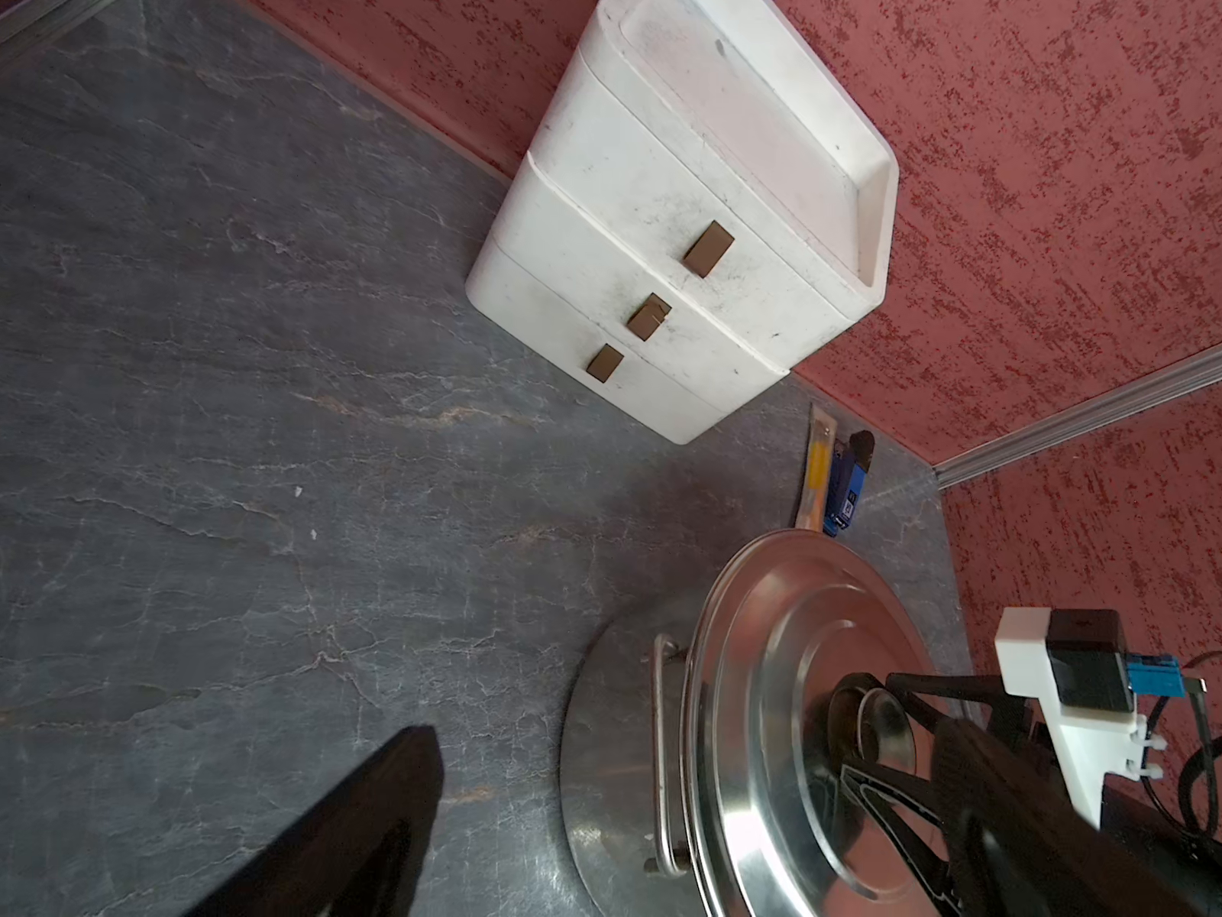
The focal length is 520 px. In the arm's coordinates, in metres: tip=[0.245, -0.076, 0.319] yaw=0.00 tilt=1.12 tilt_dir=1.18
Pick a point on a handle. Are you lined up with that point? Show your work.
Handle: pixel (674, 857)
Where the gripper would land if it went straight down: (370, 759)
Gap right in the picture ≈ 0.122 m
Gap up in the picture ≈ -0.041 m
Picture right, in the arm's axes = (cos(yaw), sin(yaw)) = (cos(0.00), sin(0.00)) = (1.000, 0.000)
Picture up, in the arm's axes = (-sin(yaw), cos(yaw)) = (0.000, 1.000)
Move = gap right × picture right + gap up × picture up = 0.122 × (1.000, 0.000) + (-0.041) × (0.000, 1.000) = (0.122, -0.041) m
Target = tip + move = (0.245, -0.076) + (0.122, -0.041) = (0.367, -0.117) m
Distance to move = √(0.122² + (-0.041)²) = 0.129 m
Lined up (within 0.02 m)? 0.129 ≥ 0.02, so no
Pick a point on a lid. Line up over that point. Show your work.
Lid: pixel (806, 619)
Where the gripper would land if it went straight down: (370, 759)
Gap right in the picture ≈ 0.196 m
Gap up in the picture ≈ 0.071 m
Picture right, in the arm's axes = (cos(yaw), sin(yaw)) = (cos(0.00), sin(0.00)) = (1.000, 0.000)
Picture up, in the arm's axes = (-sin(yaw), cos(yaw)) = (0.000, 1.000)
Move = gap right × picture right + gap up × picture up = 0.196 × (1.000, 0.000) + 0.071 × (0.000, 1.000) = (0.196, 0.071) m
Target = tip + move = (0.245, -0.076) + (0.196, 0.071) = (0.441, -0.005) m
Distance to move = √(0.196² + 0.071²) = 0.208 m
Lined up already (within 0.02 m)? 0.208 ≥ 0.02, so no
